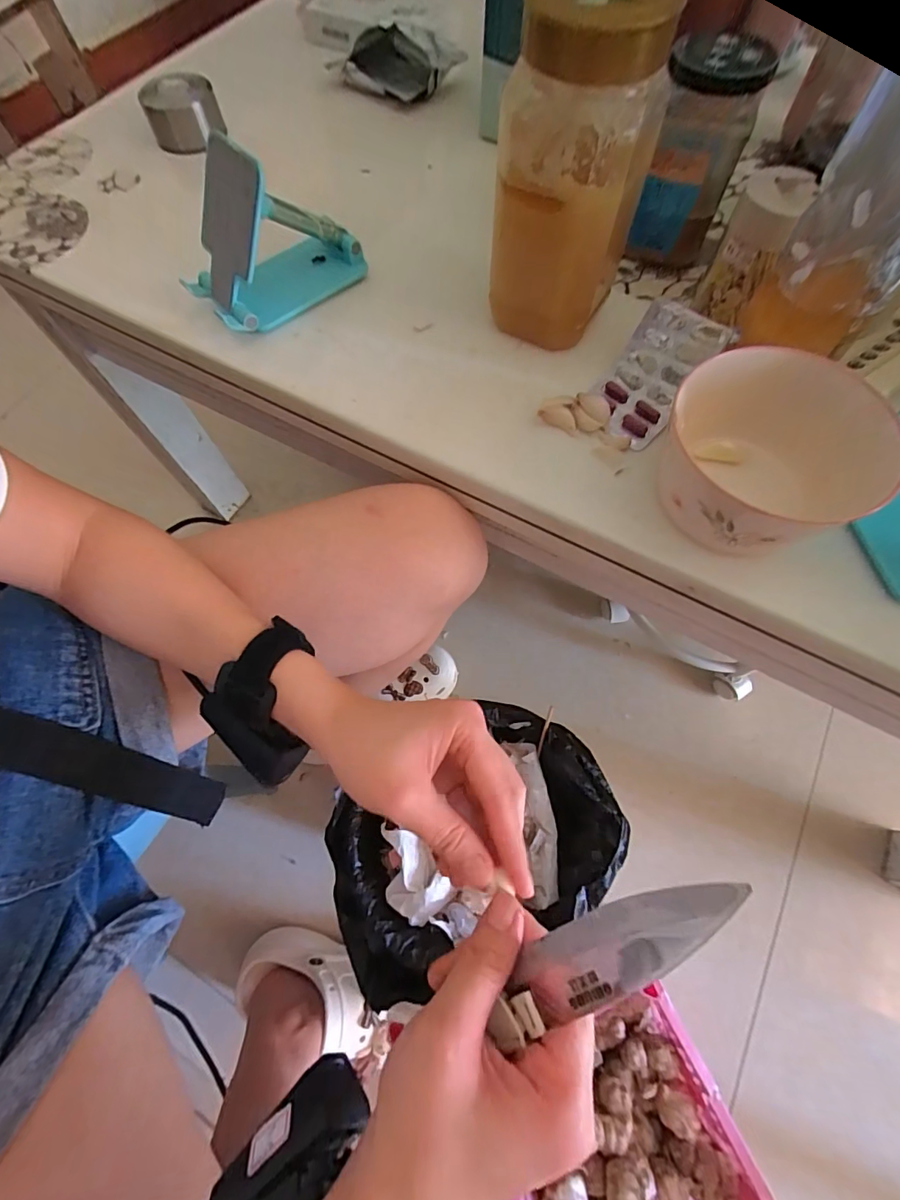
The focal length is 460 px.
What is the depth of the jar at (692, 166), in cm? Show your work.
Edges: (733, 32), (654, 266)
Physical span ≈ 17.8 cm
Span in pixels = sqrt((733 - 654)^2 + (266 - 32)^2) = 247 px
Distance = focal length * physical span / span in pixels = 460 * 17.8 / 247 = 33.1 cm
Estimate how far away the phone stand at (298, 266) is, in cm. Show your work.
Edges: (206, 150), (365, 277)
Physical span ≈ 14.3 cm
Span in pixels = sqrt((365 - 206)^2 + (277 - 150)^2) = 203 px
Distance = focal length * physical span / span in pixels = 460 * 14.3 / 203 = 32.4 cm
